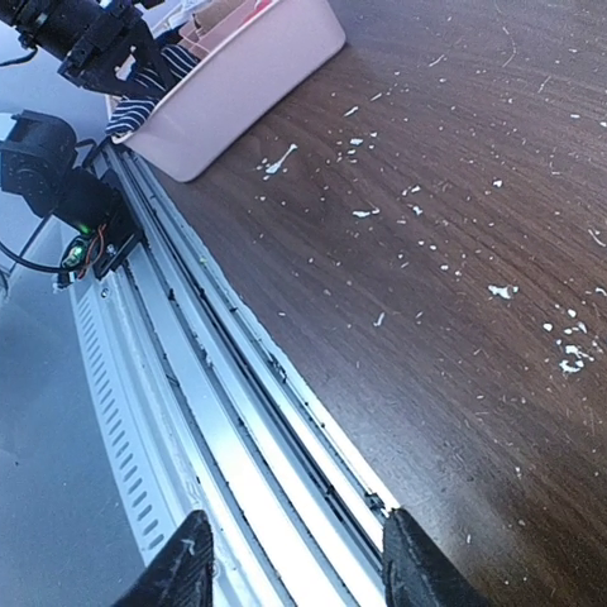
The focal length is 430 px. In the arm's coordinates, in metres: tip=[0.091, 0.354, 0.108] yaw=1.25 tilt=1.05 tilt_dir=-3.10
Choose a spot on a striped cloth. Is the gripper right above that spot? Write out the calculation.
Striped cloth: at (130, 113)
Going straight down, the gripper lands at: (421, 522)
Error right in the image ≈ -0.161 m
Error up in the image ≈ 0.308 m
Image right, in the arm's axes = (cos(yaw), sin(yaw)) = (cos(1.25), sin(1.25)) = (0.315, 0.949)
Image up, in the arm's axes = (-sin(yaw), cos(yaw)) = (-0.949, 0.315)
Move = error right × image right + error up × image up = -0.161 × (0.315, 0.949) + 0.308 × (-0.949, 0.315) = (-0.343, -0.056) m
New position = tip + move = (0.091, 0.354) + (-0.343, -0.056) = (-0.252, 0.298) m
Length of the move = √((-0.343)² + (-0.056)²) = 0.348 m
Lined up (within 0.02 m)? 0.348 ≥ 0.02, so no
